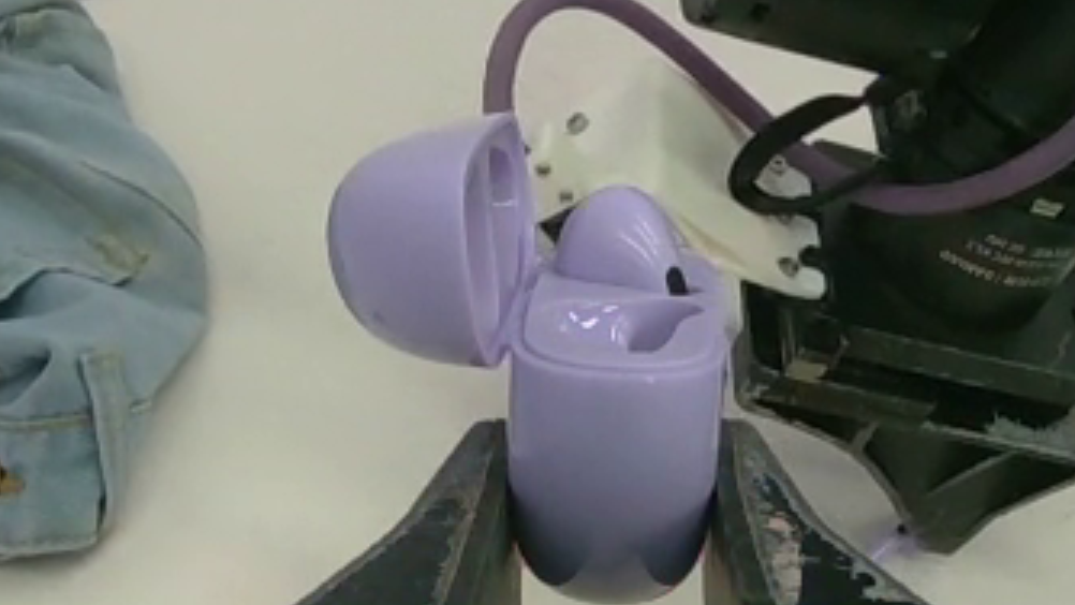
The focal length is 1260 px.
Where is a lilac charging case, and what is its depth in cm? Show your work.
Position in the image: (603, 320)
Edge pixels: (424, 133), (704, 534)
Span in the image = √((704 − 424)² + (534 − 133)²) = 489 px
Real span ≈ 4.6 cm
Depth = focal length × real span / span in the image = 1260 × 4.6 / 489 = 11.9 cm
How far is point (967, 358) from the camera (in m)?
0.31
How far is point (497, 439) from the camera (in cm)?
13.8
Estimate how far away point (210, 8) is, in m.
0.68
